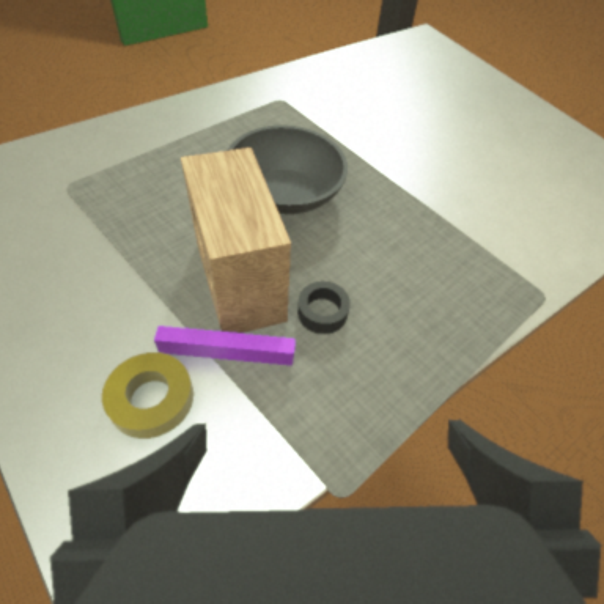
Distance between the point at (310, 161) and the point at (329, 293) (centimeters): 19.4
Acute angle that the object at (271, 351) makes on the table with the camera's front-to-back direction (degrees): 88
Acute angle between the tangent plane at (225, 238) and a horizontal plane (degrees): 0
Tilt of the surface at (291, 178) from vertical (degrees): 89
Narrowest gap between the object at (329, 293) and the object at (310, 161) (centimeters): 8.5
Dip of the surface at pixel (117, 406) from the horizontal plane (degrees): 1
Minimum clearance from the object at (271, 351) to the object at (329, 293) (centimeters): 2.6
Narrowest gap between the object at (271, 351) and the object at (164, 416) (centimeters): 0.8
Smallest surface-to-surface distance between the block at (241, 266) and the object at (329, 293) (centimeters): 1.1
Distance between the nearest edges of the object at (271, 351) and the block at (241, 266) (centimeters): 0.7
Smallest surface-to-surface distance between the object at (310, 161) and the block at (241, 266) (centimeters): 1.1
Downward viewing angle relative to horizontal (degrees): 54
